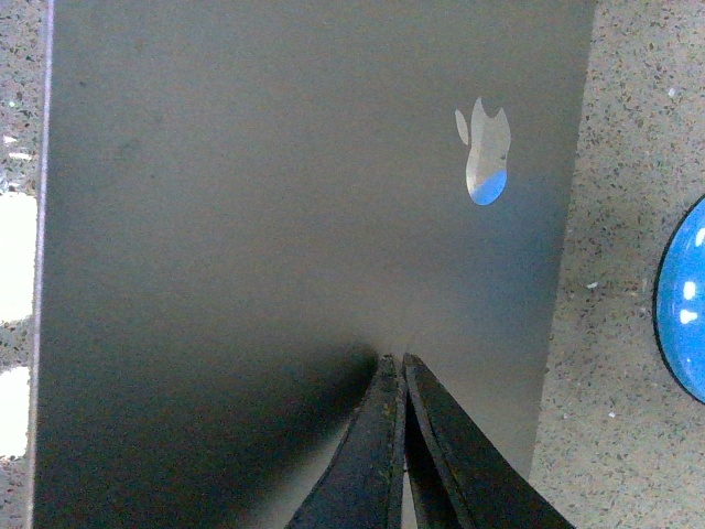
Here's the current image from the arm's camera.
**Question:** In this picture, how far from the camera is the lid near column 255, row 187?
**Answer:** 7.5 cm from the camera.

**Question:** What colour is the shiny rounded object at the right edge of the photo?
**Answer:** Bright blue

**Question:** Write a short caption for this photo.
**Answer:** A gripper reaches over a closed laptop with an apple-shaped logo on a countertop.

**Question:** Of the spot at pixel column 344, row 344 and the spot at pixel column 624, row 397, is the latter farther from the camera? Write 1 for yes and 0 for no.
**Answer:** 1

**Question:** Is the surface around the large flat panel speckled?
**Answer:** Yes, it has a speckled, stone-like pattern.

